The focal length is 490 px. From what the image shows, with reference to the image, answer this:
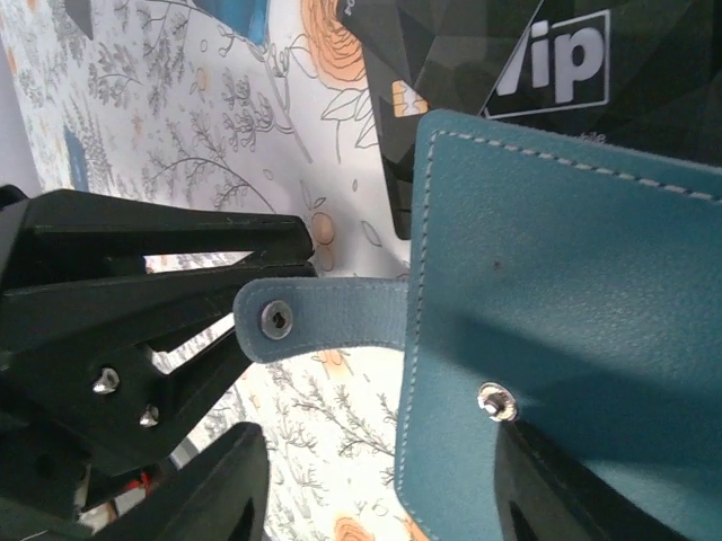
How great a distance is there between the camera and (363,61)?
0.416ft

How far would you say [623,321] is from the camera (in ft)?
0.219

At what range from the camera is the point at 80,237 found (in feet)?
0.458

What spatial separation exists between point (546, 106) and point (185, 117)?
17.9 cm

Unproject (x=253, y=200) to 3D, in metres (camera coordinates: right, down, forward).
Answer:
(-0.042, -0.028, 0.193)

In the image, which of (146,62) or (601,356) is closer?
(601,356)

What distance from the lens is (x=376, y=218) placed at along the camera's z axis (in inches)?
5.44

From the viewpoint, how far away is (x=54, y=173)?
51.1cm

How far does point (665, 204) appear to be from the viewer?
0.059 metres

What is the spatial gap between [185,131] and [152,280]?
4.86 inches

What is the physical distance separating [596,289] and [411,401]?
0.183ft

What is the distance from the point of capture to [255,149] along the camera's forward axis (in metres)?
0.181

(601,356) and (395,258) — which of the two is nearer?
(601,356)

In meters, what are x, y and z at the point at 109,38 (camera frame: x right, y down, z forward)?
(-0.141, -0.130, 0.275)

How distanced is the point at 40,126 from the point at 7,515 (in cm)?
50.8

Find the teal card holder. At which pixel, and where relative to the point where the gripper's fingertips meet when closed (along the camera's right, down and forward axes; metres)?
(631,316), offset (0.032, -0.028, -0.029)

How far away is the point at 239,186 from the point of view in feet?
0.649

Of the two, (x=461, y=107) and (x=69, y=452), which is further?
(x=69, y=452)
